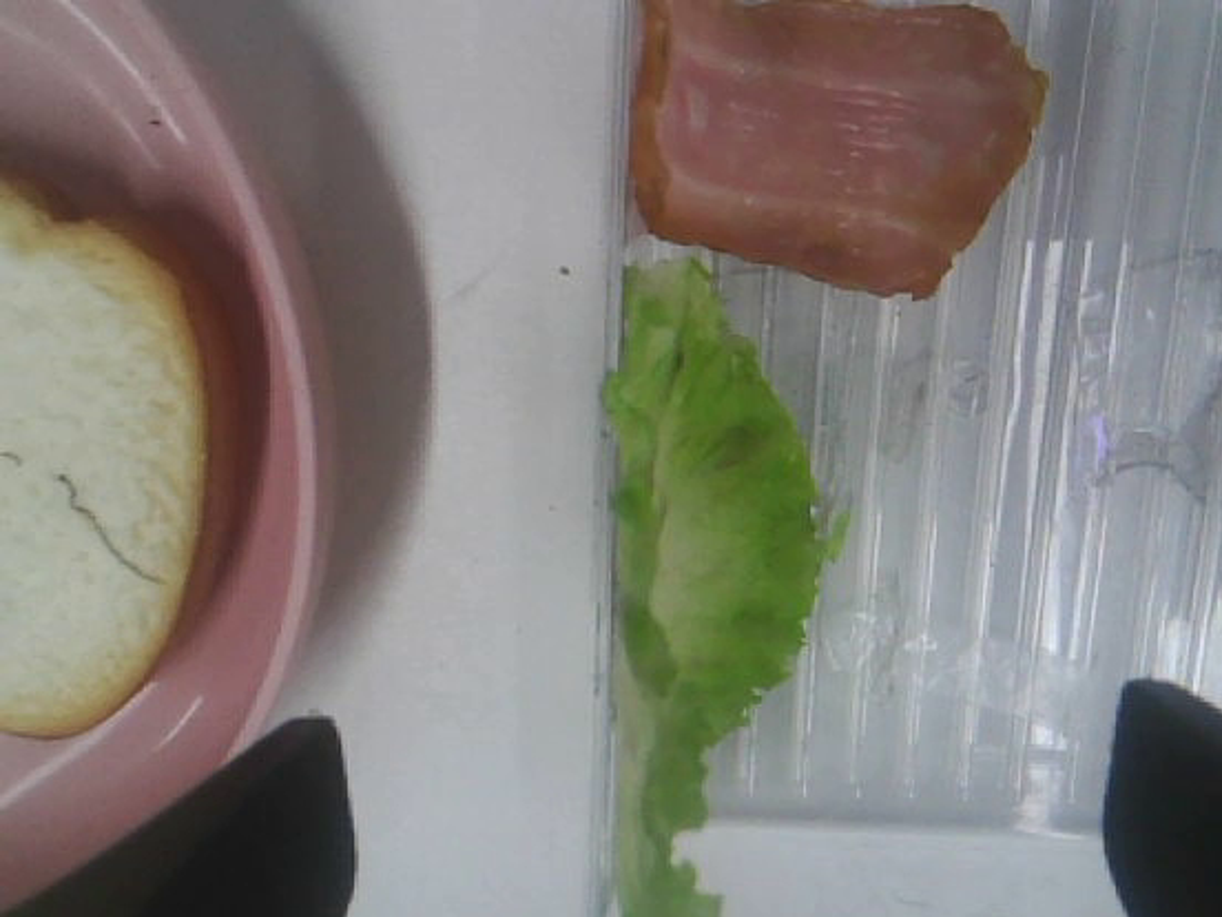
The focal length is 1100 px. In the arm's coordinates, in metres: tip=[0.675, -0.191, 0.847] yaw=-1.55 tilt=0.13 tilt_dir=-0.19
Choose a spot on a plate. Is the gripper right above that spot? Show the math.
Plate: at (111, 120)
Spot straight below the gripper: (687, 559)
Offset right in the image ≈ -0.096 m
Offset up in the image ≈ 0.074 m
Image right, in the arm's axes = (cos(yaw), sin(yaw)) = (cos(-1.55), sin(-1.55)) = (0.021, -1.000)
Image up, in the arm's axes = (-sin(yaw), cos(yaw)) = (1.000, 0.021)
Move = offset right × image right + offset up × image up = -0.096 × (0.021, -1.000) + 0.074 × (1.000, 0.021) = (0.072, 0.098) m
New position = tip + move = (0.675, -0.191) + (0.072, 0.098) = (0.747, -0.093) m
Length of the move = √(0.072² + 0.098²) = 0.122 m
Lined up (within 0.02 m)? 0.122 ≥ 0.02, so no
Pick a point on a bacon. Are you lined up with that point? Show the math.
Bacon: at (837, 142)
Spot straight below the gripper: (687, 559)
Offset right in the image ≈ 0.027 m
Offset up in the image ≈ 0.072 m
Image right, in the arm's axes = (cos(yaw), sin(yaw)) = (cos(-1.55), sin(-1.55)) = (0.021, -1.000)
Image up, in the arm's axes = (-sin(yaw), cos(yaw)) = (1.000, 0.021)
Move = offset right × image right + offset up × image up = 0.027 × (0.021, -1.000) + 0.072 × (1.000, 0.021) = (0.073, -0.025) m
New position = tip + move = (0.675, -0.191) + (0.073, -0.025) = (0.748, -0.216) m
Length of the move = √(0.073² + (-0.025)²) = 0.077 m
Lined up (within 0.02 m)? 0.077 ≥ 0.02, so no
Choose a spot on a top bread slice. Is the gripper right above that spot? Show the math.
Top bread slice: at (100, 359)
Spot straight below the gripper: (687, 559)
Offset right in the image ≈ -0.096 m
Offset up in the image ≈ 0.036 m
Image right, in the arm's axes = (cos(yaw), sin(yaw)) = (cos(-1.55), sin(-1.55)) = (0.021, -1.000)
Image up, in the arm's axes = (-sin(yaw), cos(yaw)) = (1.000, 0.021)
Move = offset right × image right + offset up × image up = -0.096 × (0.021, -1.000) + 0.036 × (1.000, 0.021) = (0.034, 0.097) m
New position = tip + move = (0.675, -0.191) + (0.034, 0.097) = (0.709, -0.094) m
Length of the move = √(0.034² + 0.097²) = 0.103 m
Lined up (within 0.02 m)? 0.103 ≥ 0.02, so no
